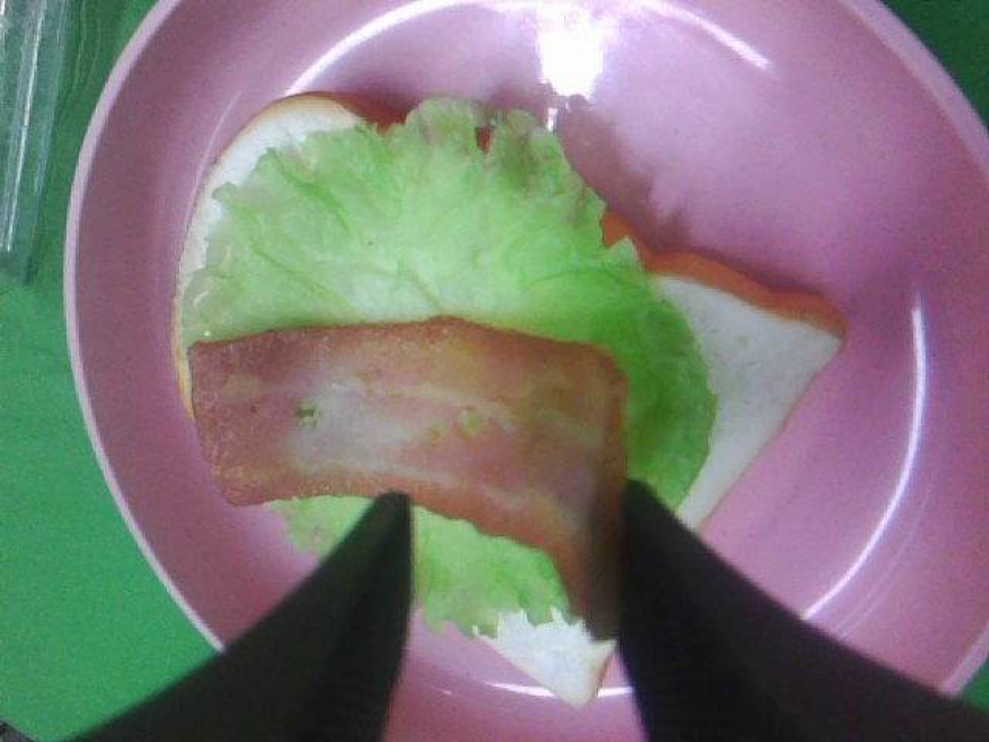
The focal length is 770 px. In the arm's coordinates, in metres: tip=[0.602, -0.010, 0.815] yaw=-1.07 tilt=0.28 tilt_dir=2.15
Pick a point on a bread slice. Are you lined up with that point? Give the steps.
Bread slice: pixel (764, 340)
Going straight down, the gripper lands at: (550, 416)
Offset right in the picture ≈ 0.039 m
Offset up in the picture ≈ 0.022 m
Picture right, in the arm's axes = (cos(yaw), sin(yaw)) = (cos(-1.07), sin(-1.07)) = (0.480, -0.877)
Picture up, in the arm's axes = (-sin(yaw), cos(yaw)) = (0.877, 0.480)
Move = offset right * picture right + offset up * picture up = 0.039 * (0.480, -0.877) + 0.022 * (0.877, 0.480) = (0.038, -0.024) m
New position = tip + move = (0.602, -0.010) + (0.038, -0.024) = (0.640, -0.034) m
Distance to move = sqrt(0.038^2 + (-0.024)^2) = 0.045 m
Lined up (within 0.02 m)? 0.045 >= 0.02, so no
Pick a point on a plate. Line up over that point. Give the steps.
Plate: pixel (791, 139)
Going straight down, the gripper lands at: (550, 416)
Offset right in the picture ≈ 0.041 m
Offset up in the picture ≈ 0.055 m
Picture right, in the arm's axes = (cos(yaw), sin(yaw)) = (cos(-1.07), sin(-1.07)) = (0.480, -0.877)
Picture up, in the arm's axes = (-sin(yaw), cos(yaw)) = (0.877, 0.480)
Move = offset right * picture right + offset up * picture up = 0.041 * (0.480, -0.877) + 0.055 * (0.877, 0.480) = (0.068, -0.010) m
New position = tip + move = (0.602, -0.010) + (0.068, -0.010) = (0.670, -0.020) m
Distance to move = sqrt(0.068^2 + (-0.010)^2) = 0.069 m
Lined up already (within 0.02 m)? 0.069 >= 0.02, so no
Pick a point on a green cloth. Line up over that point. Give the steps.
Green cloth: pixel (84, 603)
Going straight down, the gripper lands at: (550, 416)
Offset right in the picture ≈ -0.164 m
Offset up in the picture ≈ -0.111 m
Picture right, in the arm's axes = (cos(yaw), sin(yaw)) = (cos(-1.07), sin(-1.07)) = (0.480, -0.877)
Picture up, in the arm's axes = (-sin(yaw), cos(yaw)) = (0.877, 0.480)
Move = offset right * picture right + offset up * picture up = -0.164 * (0.480, -0.877) + (-0.111) * (0.877, 0.480) = (-0.176, 0.091) m
New position = tip + move = (0.602, -0.010) + (-0.176, 0.091) = (0.426, 0.081) m
Distance to move = sqrt((-0.176)^2 + 0.091^2) = 0.198 m
Lined up already (within 0.02 m)? 0.198 >= 0.02, so no
